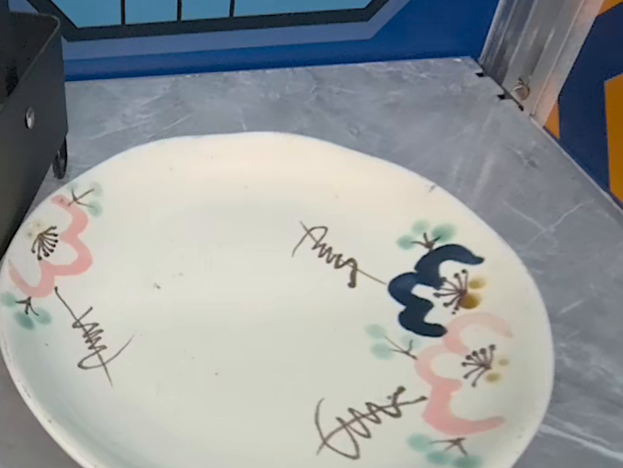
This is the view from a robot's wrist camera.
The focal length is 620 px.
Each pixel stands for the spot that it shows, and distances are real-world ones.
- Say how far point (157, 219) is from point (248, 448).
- 116 mm
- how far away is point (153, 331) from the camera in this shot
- 229 mm
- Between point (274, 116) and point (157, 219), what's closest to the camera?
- Point (157, 219)
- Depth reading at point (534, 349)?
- 241 mm
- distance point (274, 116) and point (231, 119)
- 25 mm
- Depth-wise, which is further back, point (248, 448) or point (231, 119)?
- Point (231, 119)
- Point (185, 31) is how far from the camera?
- 440 mm
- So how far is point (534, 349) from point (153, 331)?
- 130 mm
